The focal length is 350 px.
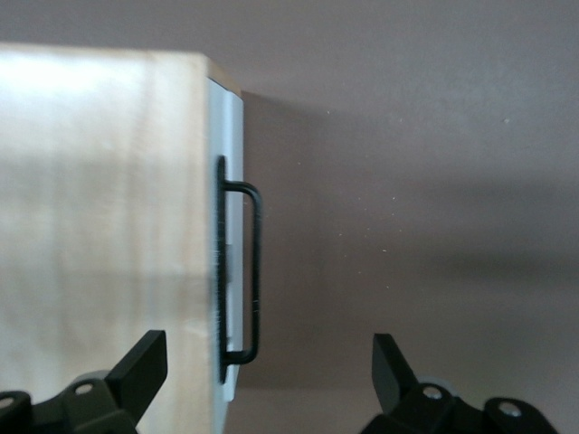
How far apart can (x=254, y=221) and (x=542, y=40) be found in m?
0.40

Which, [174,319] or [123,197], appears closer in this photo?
[123,197]

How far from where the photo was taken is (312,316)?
0.49 metres

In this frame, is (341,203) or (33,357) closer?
(33,357)

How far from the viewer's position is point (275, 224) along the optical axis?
0.46 m

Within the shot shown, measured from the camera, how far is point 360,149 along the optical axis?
43.5 centimetres

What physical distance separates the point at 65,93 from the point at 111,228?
0.284 ft

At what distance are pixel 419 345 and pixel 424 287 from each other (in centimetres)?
9.0

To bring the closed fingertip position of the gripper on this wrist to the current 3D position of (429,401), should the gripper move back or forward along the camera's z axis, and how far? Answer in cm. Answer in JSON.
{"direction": "back", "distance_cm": 6.2}

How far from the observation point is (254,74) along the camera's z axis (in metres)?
0.41

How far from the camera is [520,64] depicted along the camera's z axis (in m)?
0.41

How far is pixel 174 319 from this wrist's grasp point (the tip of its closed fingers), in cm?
11.4

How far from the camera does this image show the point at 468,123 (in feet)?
1.41

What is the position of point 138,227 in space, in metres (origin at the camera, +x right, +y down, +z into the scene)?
(-0.102, 0.004, 0.232)

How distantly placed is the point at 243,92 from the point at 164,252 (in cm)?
24.9

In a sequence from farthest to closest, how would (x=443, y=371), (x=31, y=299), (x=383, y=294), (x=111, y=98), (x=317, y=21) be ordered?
(x=443, y=371)
(x=383, y=294)
(x=317, y=21)
(x=31, y=299)
(x=111, y=98)

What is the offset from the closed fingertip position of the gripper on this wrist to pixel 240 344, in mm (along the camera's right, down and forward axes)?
(-60, 105, 307)

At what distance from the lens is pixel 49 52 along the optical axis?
205mm

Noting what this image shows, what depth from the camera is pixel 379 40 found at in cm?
40.4

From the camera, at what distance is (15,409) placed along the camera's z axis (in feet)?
0.32

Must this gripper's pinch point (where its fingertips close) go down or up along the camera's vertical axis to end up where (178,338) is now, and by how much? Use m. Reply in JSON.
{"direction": "down", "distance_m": 0.023}

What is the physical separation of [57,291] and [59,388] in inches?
3.13

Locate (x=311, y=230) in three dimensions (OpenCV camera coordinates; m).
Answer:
(0.025, 0.012, 0.458)

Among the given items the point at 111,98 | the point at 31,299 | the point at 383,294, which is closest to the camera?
the point at 111,98

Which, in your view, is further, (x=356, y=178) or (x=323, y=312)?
(x=323, y=312)

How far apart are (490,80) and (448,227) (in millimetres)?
186

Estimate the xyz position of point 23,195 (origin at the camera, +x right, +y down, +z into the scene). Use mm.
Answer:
(-174, -16, 224)
